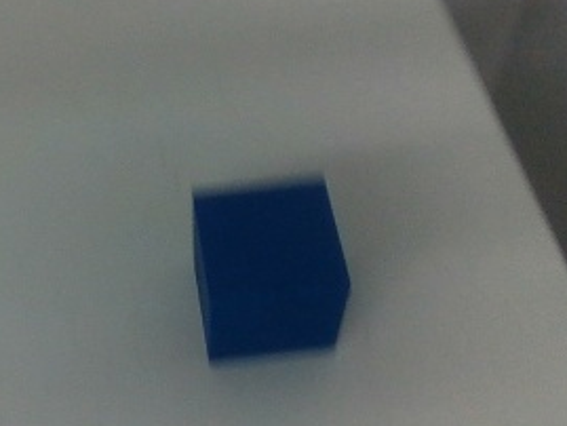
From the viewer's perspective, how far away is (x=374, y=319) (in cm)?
37.5

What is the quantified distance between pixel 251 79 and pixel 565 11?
1.076 feet

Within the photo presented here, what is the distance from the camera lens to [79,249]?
0.389 meters

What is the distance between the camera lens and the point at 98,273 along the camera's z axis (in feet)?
1.253

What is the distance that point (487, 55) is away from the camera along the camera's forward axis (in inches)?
30.91

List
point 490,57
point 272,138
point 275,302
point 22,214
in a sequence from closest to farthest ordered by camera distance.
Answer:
point 275,302
point 22,214
point 272,138
point 490,57

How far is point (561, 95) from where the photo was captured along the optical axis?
71.6 centimetres

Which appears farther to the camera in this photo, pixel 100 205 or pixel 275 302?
pixel 100 205

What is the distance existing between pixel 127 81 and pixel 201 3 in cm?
6.5

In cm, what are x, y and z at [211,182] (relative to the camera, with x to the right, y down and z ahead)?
(-3.1, -1.3, 41.5)

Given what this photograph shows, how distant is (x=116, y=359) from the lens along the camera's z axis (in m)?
0.359

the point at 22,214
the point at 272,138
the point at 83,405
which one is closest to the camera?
the point at 83,405

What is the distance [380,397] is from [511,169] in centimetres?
12.7

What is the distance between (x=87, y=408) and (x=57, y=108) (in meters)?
0.156

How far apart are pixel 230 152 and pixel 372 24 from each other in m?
0.108

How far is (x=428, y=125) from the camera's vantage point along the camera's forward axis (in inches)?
17.37

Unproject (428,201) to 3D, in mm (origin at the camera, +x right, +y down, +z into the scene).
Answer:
(60, -4, 413)

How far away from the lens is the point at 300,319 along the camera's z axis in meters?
0.336

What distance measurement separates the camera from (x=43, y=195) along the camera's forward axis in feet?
1.331

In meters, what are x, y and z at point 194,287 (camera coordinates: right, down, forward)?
(-0.035, 0.030, 0.380)

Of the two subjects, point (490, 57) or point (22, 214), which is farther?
point (490, 57)

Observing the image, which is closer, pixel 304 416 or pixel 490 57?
pixel 304 416

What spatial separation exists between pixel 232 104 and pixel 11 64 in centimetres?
11.1
